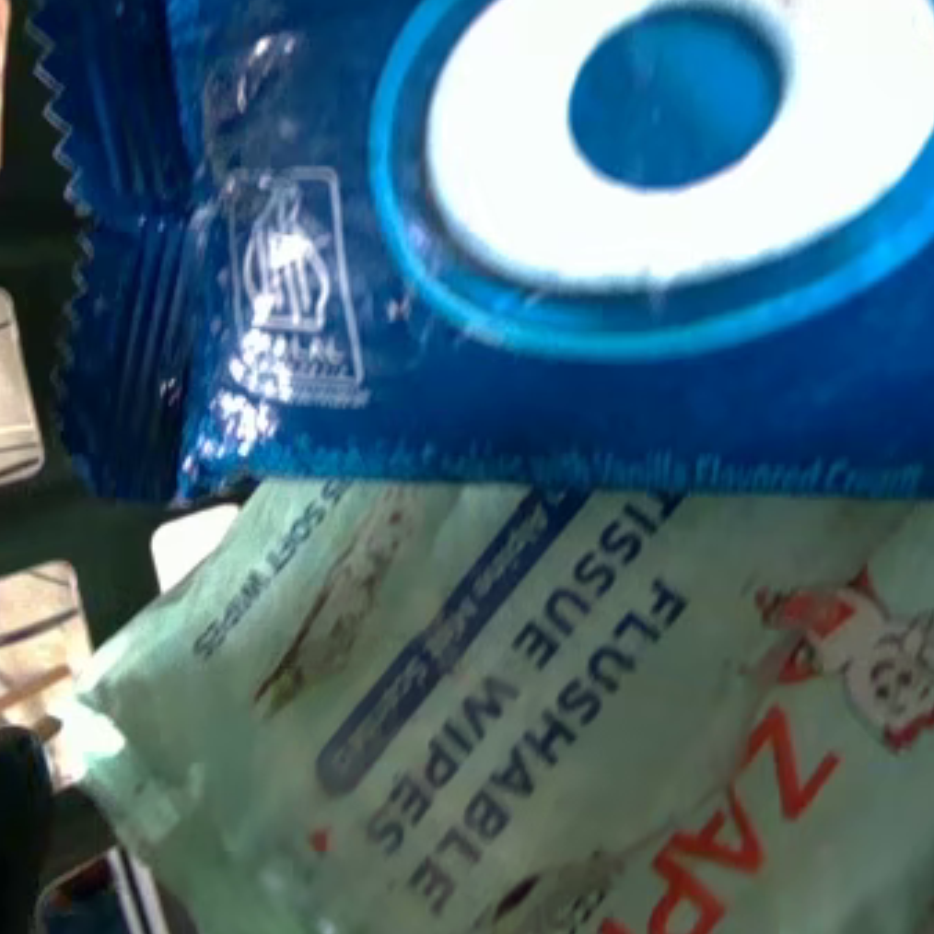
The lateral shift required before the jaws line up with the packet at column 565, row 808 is 8 mm right.
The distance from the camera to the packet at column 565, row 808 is 72 mm.
